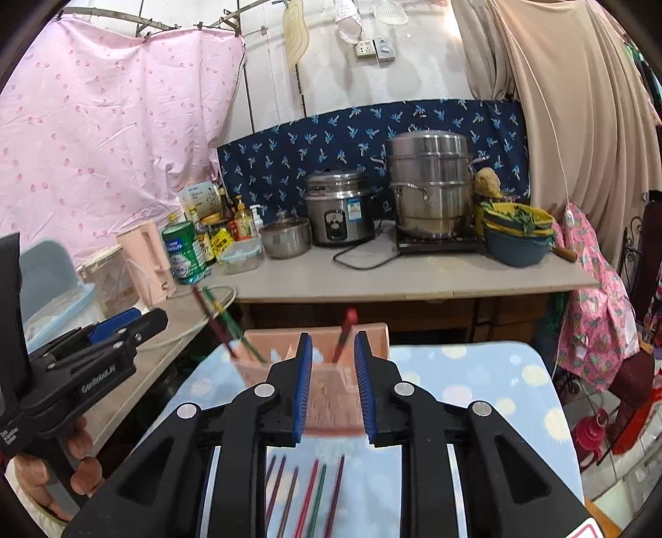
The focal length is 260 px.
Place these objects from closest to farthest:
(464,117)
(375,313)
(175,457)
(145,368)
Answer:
(175,457) < (145,368) < (375,313) < (464,117)

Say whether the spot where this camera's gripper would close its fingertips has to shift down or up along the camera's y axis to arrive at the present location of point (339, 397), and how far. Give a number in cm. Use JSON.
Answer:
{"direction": "down", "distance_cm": 10.1}

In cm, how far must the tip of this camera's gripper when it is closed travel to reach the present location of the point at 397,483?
24.2

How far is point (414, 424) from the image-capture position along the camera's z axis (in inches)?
2.40

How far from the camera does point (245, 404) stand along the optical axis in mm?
69

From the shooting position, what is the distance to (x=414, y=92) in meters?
0.893

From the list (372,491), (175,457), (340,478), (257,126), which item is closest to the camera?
(175,457)

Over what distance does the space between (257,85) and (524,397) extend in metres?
1.522

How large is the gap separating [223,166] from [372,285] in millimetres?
1017

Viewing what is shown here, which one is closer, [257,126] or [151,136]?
[151,136]

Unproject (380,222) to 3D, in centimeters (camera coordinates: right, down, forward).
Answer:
(21.4, -25.1, 113.0)

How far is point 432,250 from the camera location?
72.8 cm

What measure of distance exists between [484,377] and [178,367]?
71.3cm

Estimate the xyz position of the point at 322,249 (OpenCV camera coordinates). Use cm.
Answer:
(-3.7, -10.4, 92.9)

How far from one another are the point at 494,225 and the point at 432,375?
0.470 m

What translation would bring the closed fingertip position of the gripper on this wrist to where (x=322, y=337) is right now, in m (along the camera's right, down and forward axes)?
(-0.013, 0.036, 0.182)

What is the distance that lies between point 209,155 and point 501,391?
54.80 inches

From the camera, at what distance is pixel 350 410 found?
28.3 cm

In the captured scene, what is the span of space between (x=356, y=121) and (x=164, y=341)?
1.020m

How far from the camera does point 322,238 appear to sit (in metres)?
0.898

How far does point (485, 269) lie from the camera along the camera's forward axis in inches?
23.97

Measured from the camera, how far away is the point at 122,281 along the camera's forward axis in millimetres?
609

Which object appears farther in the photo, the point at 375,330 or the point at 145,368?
the point at 145,368

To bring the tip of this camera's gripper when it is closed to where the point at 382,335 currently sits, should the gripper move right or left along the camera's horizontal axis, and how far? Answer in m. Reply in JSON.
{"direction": "right", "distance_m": 0.057}

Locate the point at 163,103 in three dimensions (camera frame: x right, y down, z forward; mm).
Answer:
(-701, -724, 699)

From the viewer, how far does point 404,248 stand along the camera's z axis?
74.7 centimetres

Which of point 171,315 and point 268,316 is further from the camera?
point 268,316
